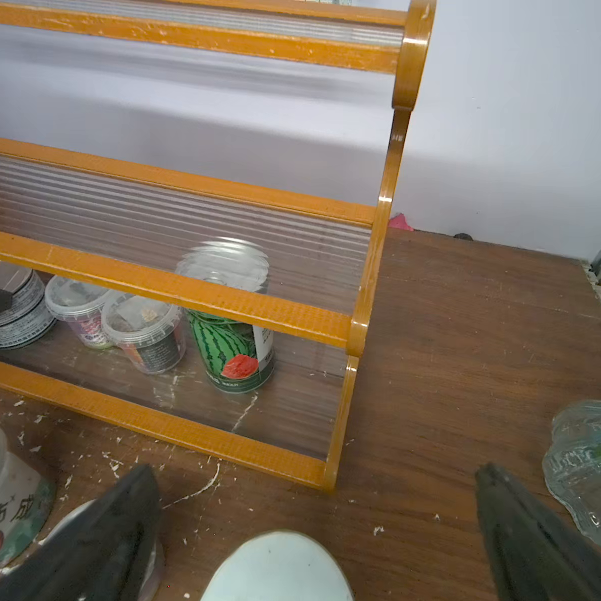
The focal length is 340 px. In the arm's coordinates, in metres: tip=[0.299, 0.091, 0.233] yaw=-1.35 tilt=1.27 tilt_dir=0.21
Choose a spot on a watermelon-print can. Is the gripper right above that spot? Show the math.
Watermelon-print can: at (235, 347)
Where the gripper would land: (304, 574)
Offset right in the picture ≈ -0.064 m
Offset up in the picture ≈ 0.145 m
Picture right, in the arm's axes = (cos(yaw), sin(yaw)) = (cos(-1.35), sin(-1.35)) = (0.219, -0.976)
Picture up, in the arm's axes = (-sin(yaw), cos(yaw)) = (0.976, 0.219)
Move = offset right × picture right + offset up × picture up = -0.064 × (0.219, -0.976) + 0.145 × (0.976, 0.219) = (0.128, 0.094) m
New position = tip + move = (0.299, 0.091) + (0.128, 0.094) = (0.427, 0.185) m
Length of the move = √(0.128² + 0.094²) = 0.159 m
Lined up (within 0.02 m)? 0.159 ≥ 0.02, so no
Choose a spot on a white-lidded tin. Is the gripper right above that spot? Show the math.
White-lidded tin: at (14, 328)
Where the gripper would land: (304, 574)
Offset right in the picture ≈ -0.306 m
Offset up in the picture ≈ 0.192 m
Picture right, in the arm's axes = (cos(yaw), sin(yaw)) = (cos(-1.35), sin(-1.35)) = (0.219, -0.976)
Picture up, in the arm's axes = (-sin(yaw), cos(yaw)) = (0.976, 0.219)
Move = offset right × picture right + offset up × picture up = -0.306 × (0.219, -0.976) + 0.192 × (0.976, 0.219) = (0.120, 0.341) m
New position = tip + move = (0.299, 0.091) + (0.120, 0.341) = (0.419, 0.432) m
Length of the move = √(0.120² + 0.341²) = 0.361 m
Lined up (within 0.02 m)? 0.361 ≥ 0.02, so no
